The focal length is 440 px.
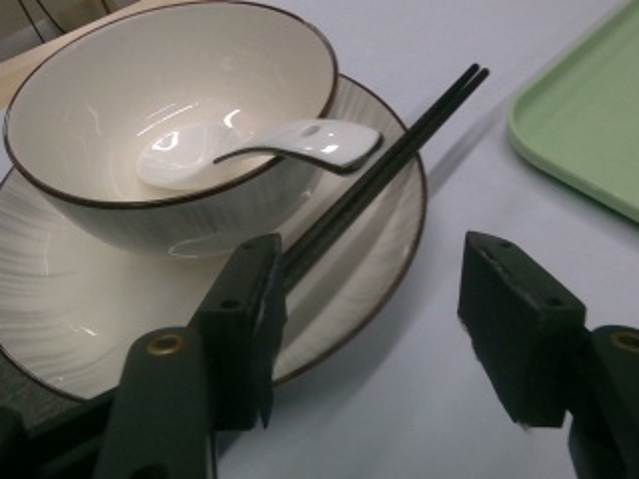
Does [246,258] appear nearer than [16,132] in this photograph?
Yes

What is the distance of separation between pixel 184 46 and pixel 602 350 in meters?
0.189

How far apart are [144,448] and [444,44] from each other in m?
0.291

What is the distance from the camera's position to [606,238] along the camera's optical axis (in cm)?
19.0

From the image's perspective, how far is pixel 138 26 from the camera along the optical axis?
18.4 cm

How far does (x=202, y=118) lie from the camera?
0.198 metres

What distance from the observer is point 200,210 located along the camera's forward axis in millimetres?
127

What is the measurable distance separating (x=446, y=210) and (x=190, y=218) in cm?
12.4

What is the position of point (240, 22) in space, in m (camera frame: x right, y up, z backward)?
(-0.033, 0.092, -0.184)

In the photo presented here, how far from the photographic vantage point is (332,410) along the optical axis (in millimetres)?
157

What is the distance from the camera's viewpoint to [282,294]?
9.5 centimetres

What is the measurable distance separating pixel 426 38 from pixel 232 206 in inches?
8.51

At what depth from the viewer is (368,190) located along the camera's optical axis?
169 mm

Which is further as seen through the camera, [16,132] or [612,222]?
[612,222]

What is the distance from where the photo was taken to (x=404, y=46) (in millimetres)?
279

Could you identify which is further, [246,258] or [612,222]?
[612,222]

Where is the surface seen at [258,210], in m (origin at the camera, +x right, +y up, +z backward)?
(-0.020, 0.009, -0.140)
